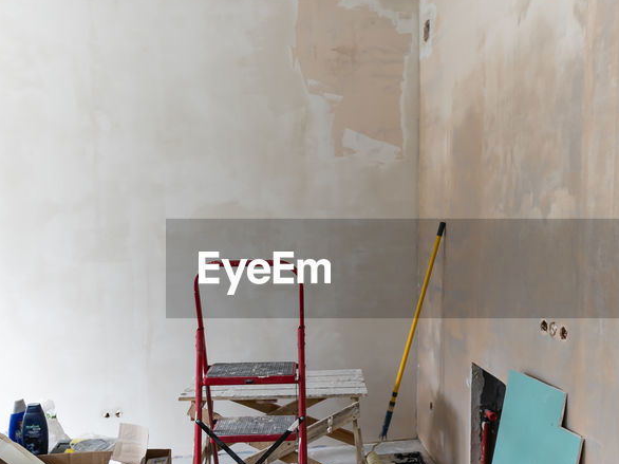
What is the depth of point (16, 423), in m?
2.587
